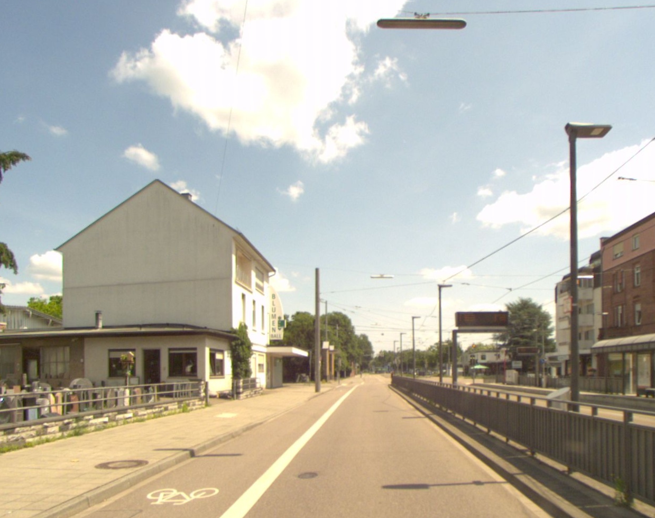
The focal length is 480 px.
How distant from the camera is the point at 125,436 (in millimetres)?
11178

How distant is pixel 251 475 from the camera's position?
7407 millimetres

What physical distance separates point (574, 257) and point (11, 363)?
3095 cm

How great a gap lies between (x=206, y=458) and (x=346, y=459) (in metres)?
2.90

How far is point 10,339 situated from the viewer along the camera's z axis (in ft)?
90.3

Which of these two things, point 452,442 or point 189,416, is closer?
point 452,442

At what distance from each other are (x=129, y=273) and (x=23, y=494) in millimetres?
28601

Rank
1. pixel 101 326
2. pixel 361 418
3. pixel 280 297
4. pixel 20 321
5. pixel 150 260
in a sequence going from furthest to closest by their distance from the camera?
pixel 20 321
pixel 280 297
pixel 150 260
pixel 101 326
pixel 361 418

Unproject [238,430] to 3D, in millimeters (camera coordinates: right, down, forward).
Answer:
(-2444, 4648, 12589)

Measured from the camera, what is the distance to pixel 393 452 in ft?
29.8

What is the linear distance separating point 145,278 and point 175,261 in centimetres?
244

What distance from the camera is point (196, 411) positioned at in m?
17.4

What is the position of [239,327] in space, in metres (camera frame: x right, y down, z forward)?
(-5.63, 4.45, 31.05)

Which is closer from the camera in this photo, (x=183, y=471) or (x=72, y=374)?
(x=183, y=471)

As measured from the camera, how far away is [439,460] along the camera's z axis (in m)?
8.08

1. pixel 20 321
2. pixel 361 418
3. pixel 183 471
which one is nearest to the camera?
pixel 183 471

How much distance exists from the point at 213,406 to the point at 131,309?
15181 millimetres

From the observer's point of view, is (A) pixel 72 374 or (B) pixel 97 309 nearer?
(A) pixel 72 374

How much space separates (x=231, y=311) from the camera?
30.3 metres

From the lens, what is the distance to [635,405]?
1932 cm

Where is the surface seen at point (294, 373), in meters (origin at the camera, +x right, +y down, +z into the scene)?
(-4.05, 13.95, 57.55)

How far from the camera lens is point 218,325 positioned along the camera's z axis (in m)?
30.4

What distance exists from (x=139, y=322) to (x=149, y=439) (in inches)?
902
